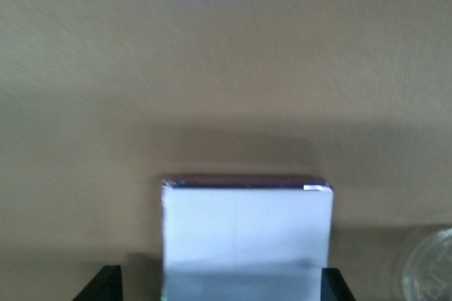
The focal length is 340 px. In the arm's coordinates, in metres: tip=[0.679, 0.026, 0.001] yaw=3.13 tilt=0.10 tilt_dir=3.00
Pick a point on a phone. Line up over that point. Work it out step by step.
Phone: at (245, 267)
Going straight down, the gripper lands at: (224, 276)
Error right in the image ~ 0.009 m
Error up in the image ~ 0.009 m
Image right, in the arm's axes = (cos(yaw), sin(yaw)) = (cos(3.13), sin(3.13)) = (-1.000, 0.012)
Image up, in the arm's axes = (-sin(yaw), cos(yaw)) = (-0.012, -1.000)
Move = error right * image right + error up * image up = 0.009 * (-1.000, 0.012) + 0.009 * (-0.012, -1.000) = (-0.009, -0.009) m
New position = tip + move = (0.679, 0.026) + (-0.009, -0.009) = (0.670, 0.017) m
Length of the move = sqrt((-0.009)**2 + (-0.009)**2) = 0.013 m
Lined up already (within 0.02 m)? 0.013 < 0.02, so yes
